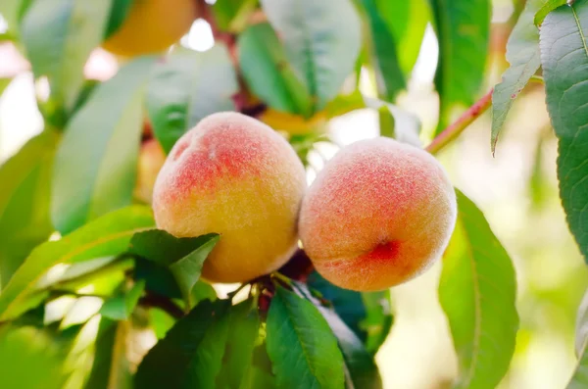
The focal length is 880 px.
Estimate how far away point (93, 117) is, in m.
0.46
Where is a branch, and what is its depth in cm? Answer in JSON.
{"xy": [461, 123], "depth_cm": 38.1}
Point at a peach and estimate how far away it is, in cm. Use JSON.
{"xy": [233, 195], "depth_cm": 34.9}
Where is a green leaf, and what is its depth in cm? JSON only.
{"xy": [100, 151], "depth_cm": 44.8}
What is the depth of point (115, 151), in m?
0.45
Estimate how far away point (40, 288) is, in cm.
37.7
